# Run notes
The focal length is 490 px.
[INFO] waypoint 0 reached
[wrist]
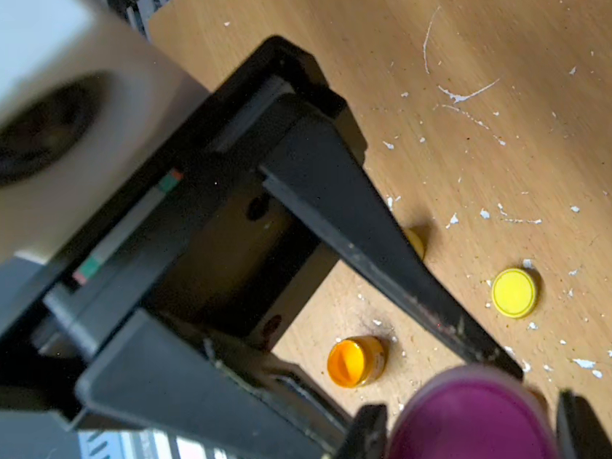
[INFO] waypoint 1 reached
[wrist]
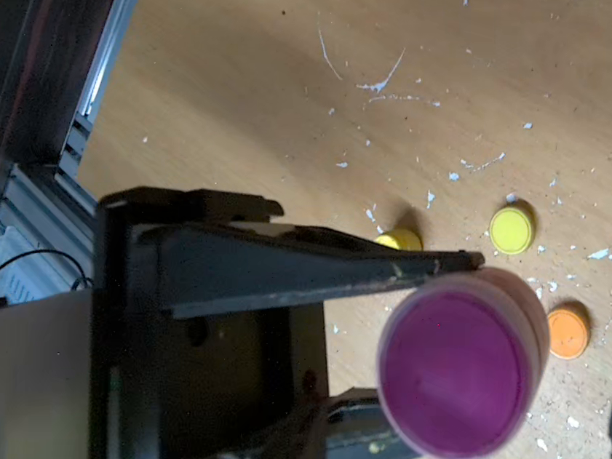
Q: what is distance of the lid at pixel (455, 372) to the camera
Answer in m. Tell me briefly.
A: Somewhere near 0.094 metres.
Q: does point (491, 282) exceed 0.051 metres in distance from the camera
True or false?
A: True
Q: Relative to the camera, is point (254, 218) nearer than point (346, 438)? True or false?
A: False
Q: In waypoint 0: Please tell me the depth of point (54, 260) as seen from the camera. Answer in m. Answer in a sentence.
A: It's 0.133 metres away.
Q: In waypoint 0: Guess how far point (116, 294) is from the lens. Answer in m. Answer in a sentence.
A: It's 0.125 metres away.
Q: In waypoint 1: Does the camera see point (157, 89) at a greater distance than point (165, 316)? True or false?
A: True
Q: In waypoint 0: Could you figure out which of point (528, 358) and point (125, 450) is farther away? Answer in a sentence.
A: Point (125, 450) is further.
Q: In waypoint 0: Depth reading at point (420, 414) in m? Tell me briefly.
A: Approximately 0.089 metres.
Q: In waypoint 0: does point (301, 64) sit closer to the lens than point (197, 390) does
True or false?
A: False
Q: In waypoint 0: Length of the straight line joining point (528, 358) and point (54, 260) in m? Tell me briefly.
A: About 0.298 metres, straight-line.
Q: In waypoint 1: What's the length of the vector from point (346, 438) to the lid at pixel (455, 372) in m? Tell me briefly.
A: About 0.044 metres apart.
